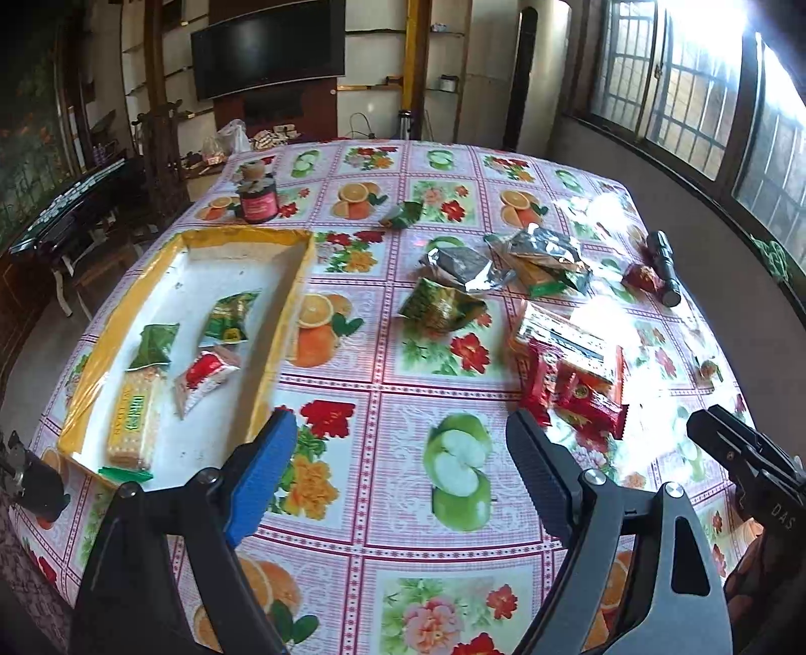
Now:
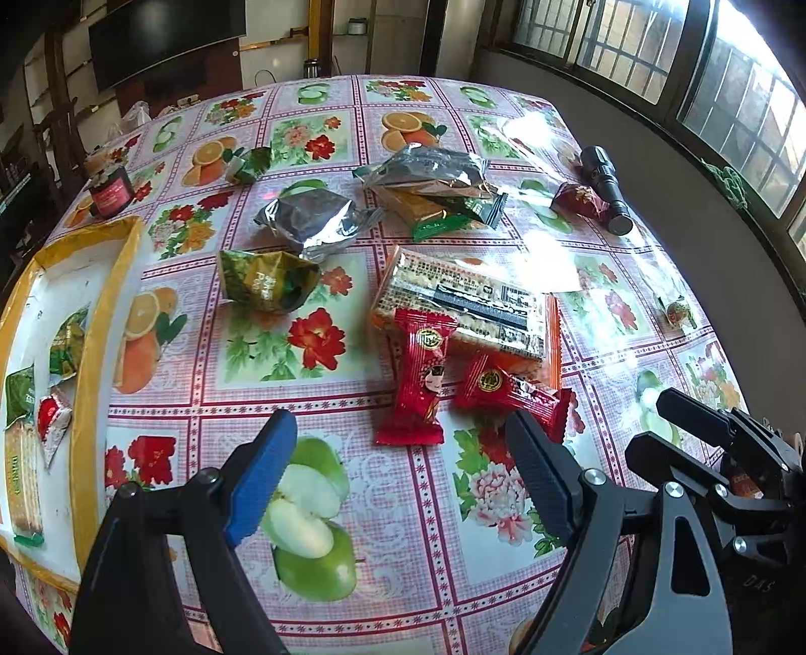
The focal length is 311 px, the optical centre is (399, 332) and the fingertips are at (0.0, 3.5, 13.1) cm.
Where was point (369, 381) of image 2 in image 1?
[505, 383]
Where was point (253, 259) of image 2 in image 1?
[439, 289]
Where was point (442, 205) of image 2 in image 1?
[549, 274]
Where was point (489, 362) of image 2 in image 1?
[581, 380]
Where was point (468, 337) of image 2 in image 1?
[569, 363]
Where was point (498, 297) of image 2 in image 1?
[587, 341]
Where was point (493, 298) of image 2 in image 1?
[583, 341]
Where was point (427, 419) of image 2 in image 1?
[545, 410]
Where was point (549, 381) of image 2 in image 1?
[615, 398]
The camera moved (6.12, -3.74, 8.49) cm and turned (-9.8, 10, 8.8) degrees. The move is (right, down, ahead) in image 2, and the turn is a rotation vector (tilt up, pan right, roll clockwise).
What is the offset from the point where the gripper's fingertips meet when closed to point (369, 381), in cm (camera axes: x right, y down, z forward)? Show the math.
Match in image 1: (505, 383)
Lens distortion: too large to triangulate
Estimated depth ≈ 16.7 cm
Right of the camera = (x − centre x) × depth ÷ focal length = (369 − 399) × 16.7 ÷ 311 = -1.6 cm
Down from the camera = (y − centre y) × depth ÷ focal length = (381 − 332) × 16.7 ÷ 311 = 2.6 cm
From the fingertips = (right, down, depth) − fingertips = (-1.6, 2.6, 16.7) − (0.0, 3.5, 13.1) = (-1.6, -0.9, 3.6) cm
Between the fingers? no
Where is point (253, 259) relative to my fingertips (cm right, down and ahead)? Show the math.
Match in image 1: (439, 289)
Lens distortion: too large to triangulate
Estimated depth ≈ 15.3 cm
Right of the camera ≈ -8.0 cm
Down from the camera ≈ -4.0 cm
From the fingertips = (right, down, depth) − fingertips = (-8.0, -4.0, 15.3) − (0.0, 3.5, 13.1) = (-8.0, -7.5, 2.2) cm
Between the fingers? no
